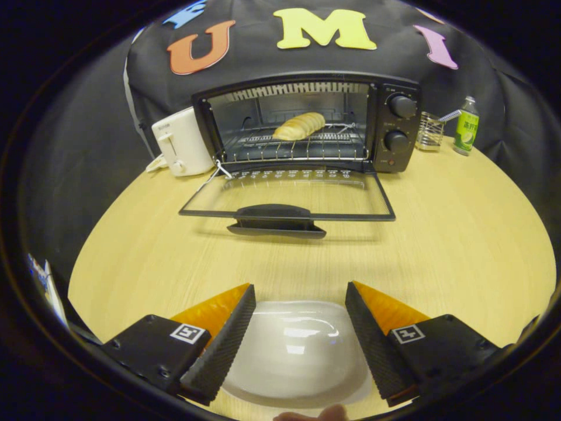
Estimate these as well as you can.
**does the camera sit more than 400 millimeters from the tabletop at column 449, row 245**
No

**Determine whether the white plate at column 297, row 350 or the open toaster oven at column 390, row 140 is closer to the camera.**
white plate

**i need the depth for point column 260, row 255
Report lengths in mm.**
207

**Give the depth of point column 245, row 208 relative to the camera. Report lengths in mm.**
203

**Guess how far point column 315, row 275 is from the lens. Report lengths in mm.**
174

**Which one is farther, camera-wise: point column 431, row 199 or point column 409, row 167?**
point column 409, row 167

**Which object has the greater depth, point column 270, row 344 or point column 442, row 161?**
point column 442, row 161

**Find the distance between the open toaster oven at column 390, row 140 and point column 315, row 275. Report lengths in mm.**
222

